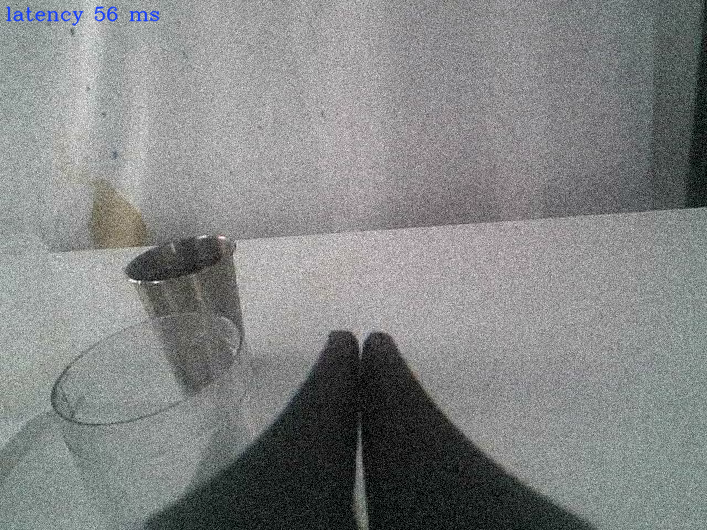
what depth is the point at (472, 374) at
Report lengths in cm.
About 43.9 cm
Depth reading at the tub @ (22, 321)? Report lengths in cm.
About 47.3 cm
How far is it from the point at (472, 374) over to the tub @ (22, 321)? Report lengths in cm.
About 38.4 cm
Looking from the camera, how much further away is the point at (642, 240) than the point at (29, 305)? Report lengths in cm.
About 15.6 cm
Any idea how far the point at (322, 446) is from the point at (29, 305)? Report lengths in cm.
About 49.0 cm
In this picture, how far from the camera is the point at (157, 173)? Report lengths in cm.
About 93.6 cm
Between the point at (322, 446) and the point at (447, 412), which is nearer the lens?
The point at (322, 446)
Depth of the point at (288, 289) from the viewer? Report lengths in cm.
About 65.6 cm
